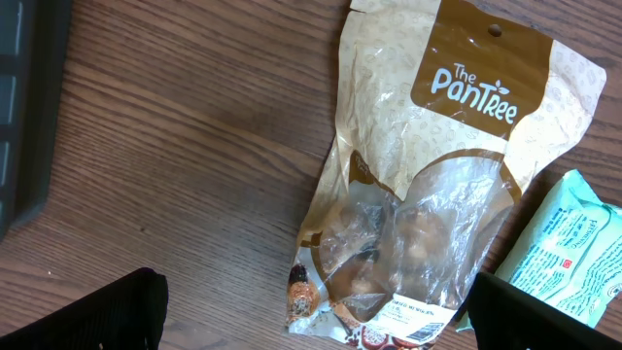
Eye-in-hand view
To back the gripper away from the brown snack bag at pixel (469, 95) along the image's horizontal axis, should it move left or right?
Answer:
left
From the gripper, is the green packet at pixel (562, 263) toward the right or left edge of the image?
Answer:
right
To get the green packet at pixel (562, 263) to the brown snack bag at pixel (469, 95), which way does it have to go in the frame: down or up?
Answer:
up
